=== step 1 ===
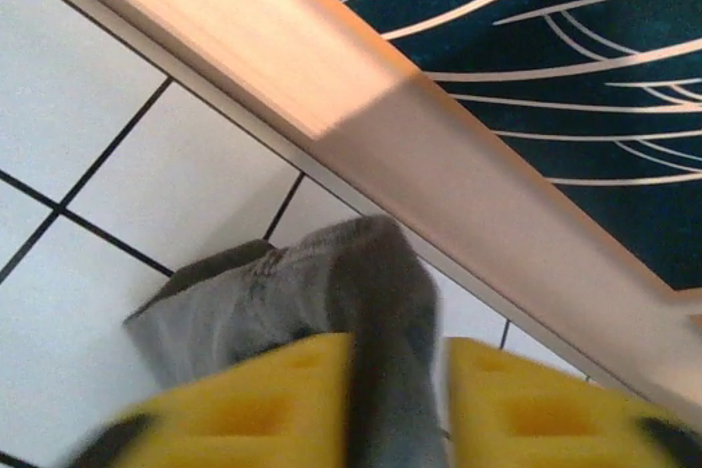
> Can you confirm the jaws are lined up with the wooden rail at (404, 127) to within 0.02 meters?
no
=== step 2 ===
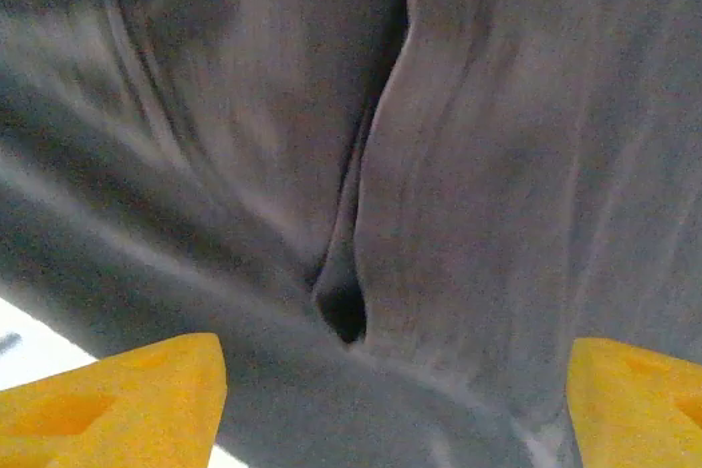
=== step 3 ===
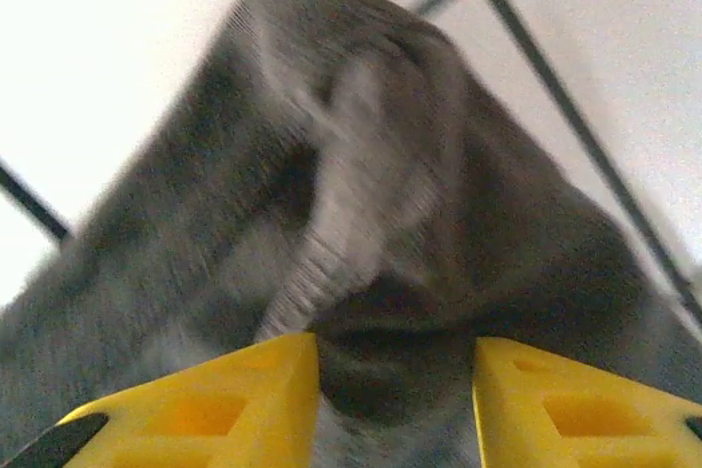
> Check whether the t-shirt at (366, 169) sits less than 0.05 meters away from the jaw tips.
yes
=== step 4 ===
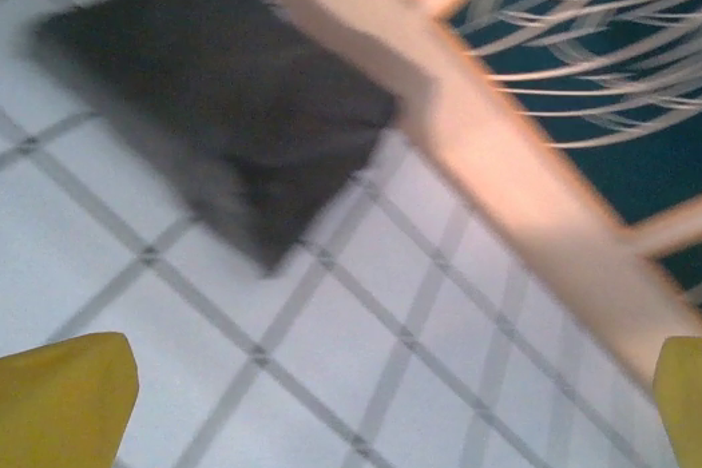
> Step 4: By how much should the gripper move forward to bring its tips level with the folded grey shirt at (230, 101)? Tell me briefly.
The folded grey shirt at (230, 101): 0.300 meters.
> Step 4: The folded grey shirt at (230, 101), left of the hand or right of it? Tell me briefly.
The answer is left.
